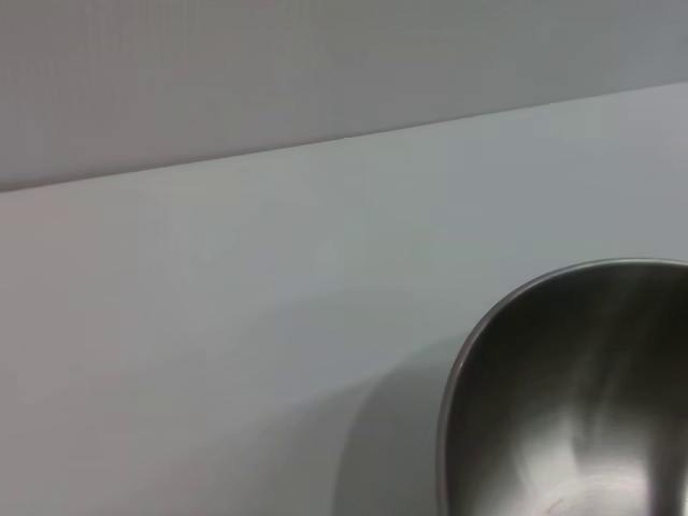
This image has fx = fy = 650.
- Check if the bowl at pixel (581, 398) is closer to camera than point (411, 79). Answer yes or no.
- Yes
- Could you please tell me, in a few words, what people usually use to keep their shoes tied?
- Shoelaces
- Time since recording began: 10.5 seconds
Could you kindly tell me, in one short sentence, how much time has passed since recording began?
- 10.5 seconds have passed since recording began.
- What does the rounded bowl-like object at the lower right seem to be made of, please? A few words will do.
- Shiny metal, perhaps steel
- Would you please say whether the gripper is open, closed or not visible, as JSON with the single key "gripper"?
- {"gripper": "not visible"}
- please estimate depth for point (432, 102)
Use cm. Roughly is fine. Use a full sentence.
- Point (432, 102) sits 47 cm from the camera.
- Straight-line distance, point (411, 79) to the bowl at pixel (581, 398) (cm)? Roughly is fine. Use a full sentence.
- Going straight from point (411, 79) to the bowl at pixel (581, 398) covers 25 cm.
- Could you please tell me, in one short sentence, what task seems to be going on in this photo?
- No particular task can be made out from this photo.
